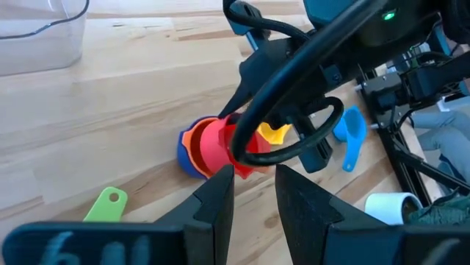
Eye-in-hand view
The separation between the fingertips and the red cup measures 165 mm.
